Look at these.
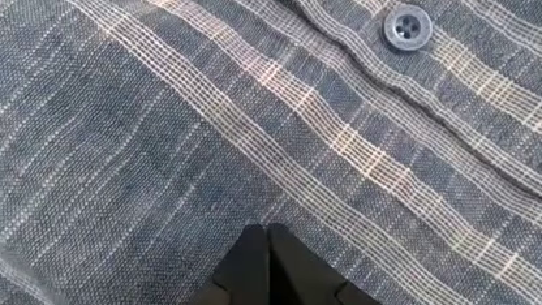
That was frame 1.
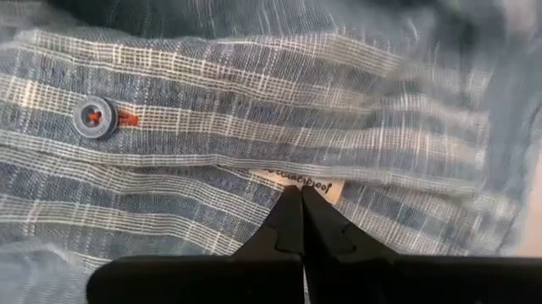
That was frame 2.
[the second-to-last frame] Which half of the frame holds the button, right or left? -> right
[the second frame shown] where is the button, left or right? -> left
